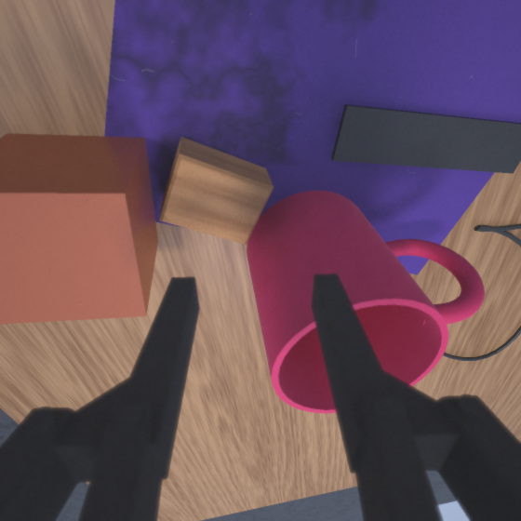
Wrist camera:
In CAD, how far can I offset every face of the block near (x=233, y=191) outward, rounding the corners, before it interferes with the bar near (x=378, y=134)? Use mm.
36
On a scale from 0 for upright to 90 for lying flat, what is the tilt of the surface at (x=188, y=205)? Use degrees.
90
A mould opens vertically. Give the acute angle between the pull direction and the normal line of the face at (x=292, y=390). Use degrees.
90
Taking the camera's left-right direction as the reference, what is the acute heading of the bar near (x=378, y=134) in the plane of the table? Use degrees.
7
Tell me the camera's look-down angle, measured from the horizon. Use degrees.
52
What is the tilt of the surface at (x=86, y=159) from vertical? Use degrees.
0
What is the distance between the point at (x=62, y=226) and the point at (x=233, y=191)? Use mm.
72
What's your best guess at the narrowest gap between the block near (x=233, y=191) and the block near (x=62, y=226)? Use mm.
5
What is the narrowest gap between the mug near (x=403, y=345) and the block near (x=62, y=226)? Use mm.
53
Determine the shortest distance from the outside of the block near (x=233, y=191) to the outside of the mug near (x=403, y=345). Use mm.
8
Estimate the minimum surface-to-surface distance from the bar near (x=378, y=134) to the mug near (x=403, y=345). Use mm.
19
